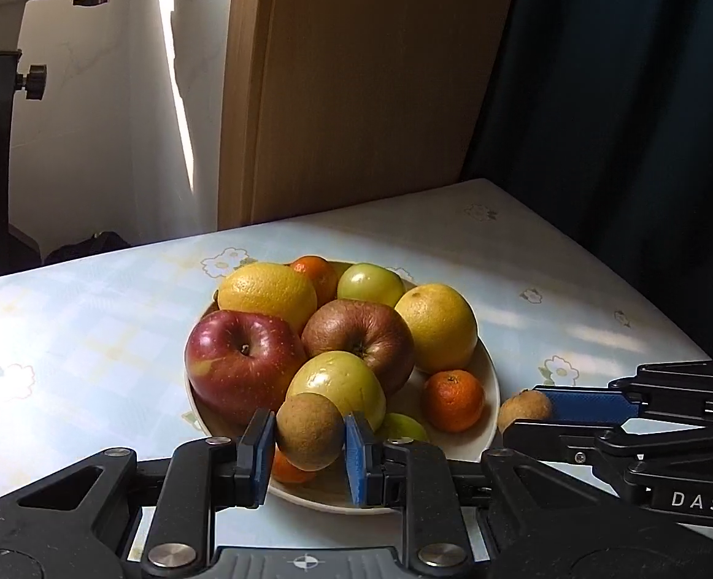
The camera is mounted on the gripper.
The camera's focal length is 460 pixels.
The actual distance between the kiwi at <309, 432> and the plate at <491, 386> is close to 0.18 meters.
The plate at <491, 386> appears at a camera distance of 0.28 meters.
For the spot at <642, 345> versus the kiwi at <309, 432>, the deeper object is the spot at <642, 345>.
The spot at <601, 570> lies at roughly 0.05 meters from the camera.
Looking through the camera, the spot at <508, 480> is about 0.08 meters away.
